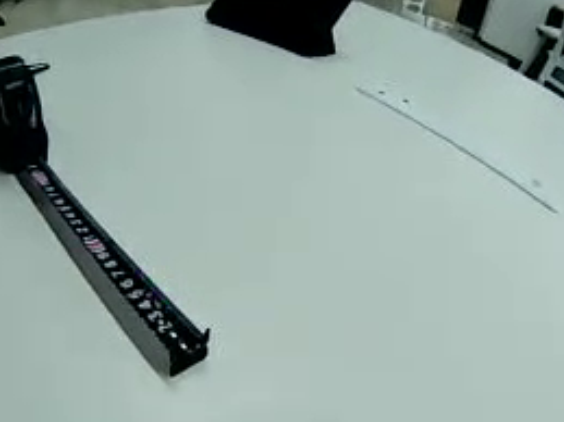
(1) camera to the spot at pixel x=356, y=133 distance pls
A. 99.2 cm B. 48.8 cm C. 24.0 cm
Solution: B.
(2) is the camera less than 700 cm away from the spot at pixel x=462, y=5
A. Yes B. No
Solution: A.
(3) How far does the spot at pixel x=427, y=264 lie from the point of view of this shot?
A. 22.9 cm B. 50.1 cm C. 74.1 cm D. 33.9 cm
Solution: D.
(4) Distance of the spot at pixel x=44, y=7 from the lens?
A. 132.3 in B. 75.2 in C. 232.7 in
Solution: A.
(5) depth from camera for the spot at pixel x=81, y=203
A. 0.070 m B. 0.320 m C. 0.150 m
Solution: B.
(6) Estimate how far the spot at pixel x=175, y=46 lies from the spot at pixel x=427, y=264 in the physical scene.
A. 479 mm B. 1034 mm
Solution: A.
